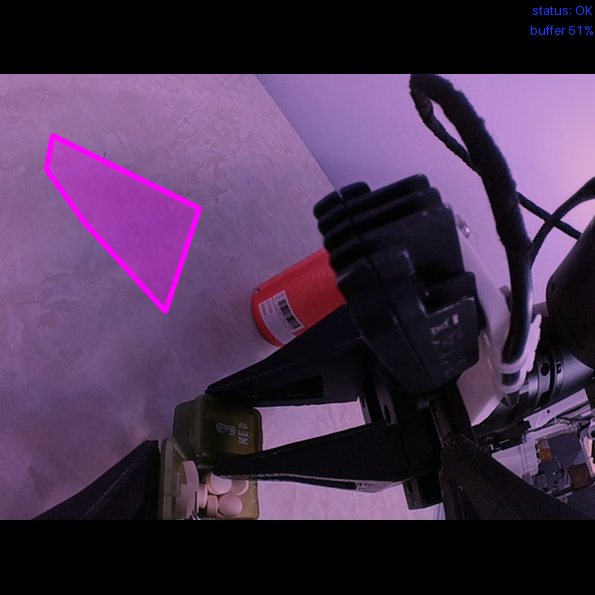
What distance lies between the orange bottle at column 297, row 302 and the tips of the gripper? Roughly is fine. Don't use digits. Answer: twelve centimetres
